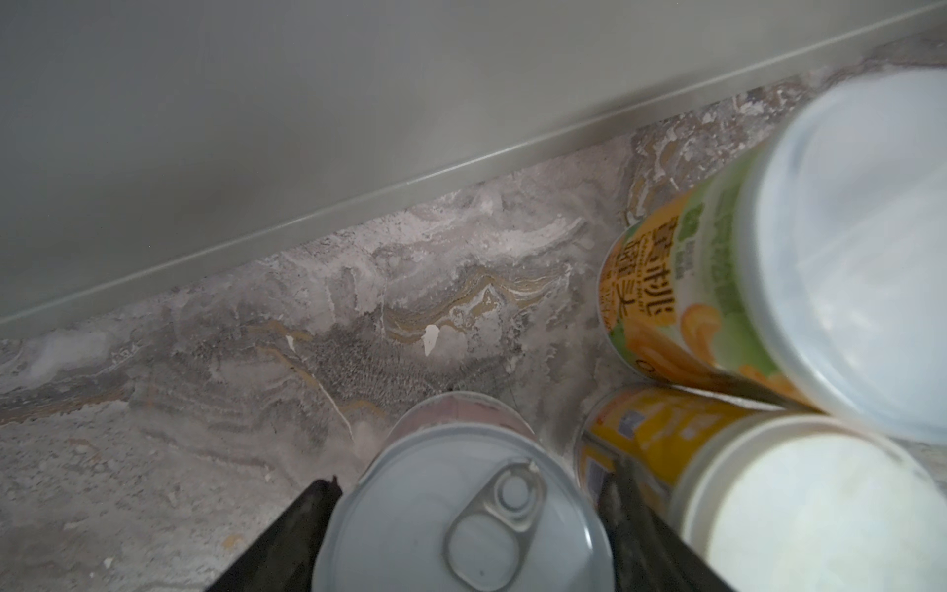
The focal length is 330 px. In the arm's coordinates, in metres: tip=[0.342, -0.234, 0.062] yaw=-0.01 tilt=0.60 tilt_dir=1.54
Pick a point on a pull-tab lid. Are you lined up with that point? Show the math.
Pull-tab lid: pixel (465, 512)
Going straight down, the gripper lands at: (461, 497)
Offset right in the picture ≈ 0.001 m
Offset up in the picture ≈ 0.004 m
Picture right, in the arm's axes = (cos(yaw), sin(yaw)) = (cos(-0.01), sin(-0.01)) = (1.000, -0.010)
Picture up, in the arm's axes = (-sin(yaw), cos(yaw)) = (0.010, 1.000)
Move = offset right * picture right + offset up * picture up = 0.001 * (1.000, -0.010) + 0.004 * (0.010, 1.000) = (0.001, 0.004) m
Target = tip + move = (0.342, -0.234) + (0.001, 0.004) = (0.343, -0.230) m
Distance to move = sqrt(0.001^2 + 0.004^2) = 0.004 m
Lined up (within 0.02 m)? 0.004 < 0.02, so yes
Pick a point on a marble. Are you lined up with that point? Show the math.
Marble: pixel (182, 408)
Going straight down, the gripper lands at: (461, 497)
Offset right in the picture ≈ -0.120 m
Offset up in the picture ≈ 0.018 m
Picture right, in the arm's axes = (cos(yaw), sin(yaw)) = (cos(-0.01), sin(-0.01)) = (1.000, -0.010)
Picture up, in the arm's axes = (-sin(yaw), cos(yaw)) = (0.010, 1.000)
Move = offset right * picture right + offset up * picture up = -0.120 * (1.000, -0.010) + 0.018 * (0.010, 1.000) = (-0.120, 0.019) m
Target = tip + move = (0.342, -0.234) + (-0.120, 0.019) = (0.222, -0.215) m
Distance to move = sqrt((-0.120)^2 + 0.019^2) = 0.121 m
Lined up (within 0.02 m)? 0.121 >= 0.02, so no
